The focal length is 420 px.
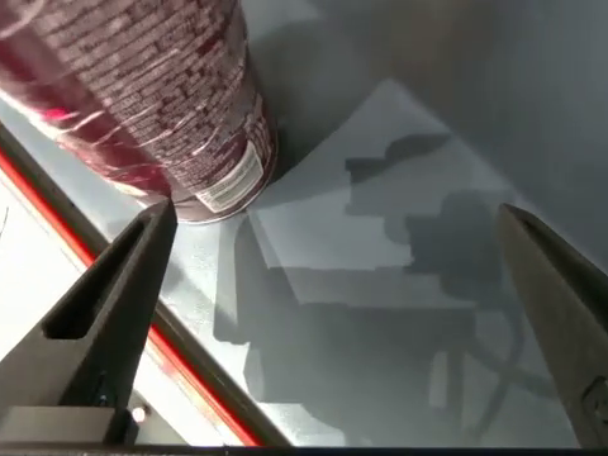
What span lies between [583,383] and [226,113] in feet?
0.334

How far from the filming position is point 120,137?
9.2cm

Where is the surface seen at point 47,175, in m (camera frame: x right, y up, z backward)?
(-0.115, 0.024, -0.186)

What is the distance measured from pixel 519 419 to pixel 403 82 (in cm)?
15.6

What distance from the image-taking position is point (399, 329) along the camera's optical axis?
0.175 metres

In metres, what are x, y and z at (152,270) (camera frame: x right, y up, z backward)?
(-0.039, -0.011, -0.107)

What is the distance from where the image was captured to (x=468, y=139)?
190mm

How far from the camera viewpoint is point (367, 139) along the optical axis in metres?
0.191

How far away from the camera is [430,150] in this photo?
0.623 feet

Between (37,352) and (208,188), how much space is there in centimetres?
7.5

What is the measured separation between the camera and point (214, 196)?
0.147 m

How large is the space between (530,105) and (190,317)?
18.3 cm

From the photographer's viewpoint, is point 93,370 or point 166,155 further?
point 166,155

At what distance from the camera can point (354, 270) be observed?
0.590 feet

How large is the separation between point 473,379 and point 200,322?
11.7 cm

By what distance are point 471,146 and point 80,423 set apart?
0.183 meters

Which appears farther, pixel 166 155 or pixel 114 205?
pixel 114 205

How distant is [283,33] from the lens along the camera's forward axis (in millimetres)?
200

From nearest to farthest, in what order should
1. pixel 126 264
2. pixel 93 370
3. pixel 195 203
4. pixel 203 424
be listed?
1. pixel 93 370
2. pixel 126 264
3. pixel 195 203
4. pixel 203 424

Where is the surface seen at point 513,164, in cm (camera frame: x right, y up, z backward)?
(9.6, 2.9, -18.8)

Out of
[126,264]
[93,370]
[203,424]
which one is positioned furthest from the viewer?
[203,424]

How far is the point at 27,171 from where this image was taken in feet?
0.616

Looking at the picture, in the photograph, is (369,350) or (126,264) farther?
(369,350)
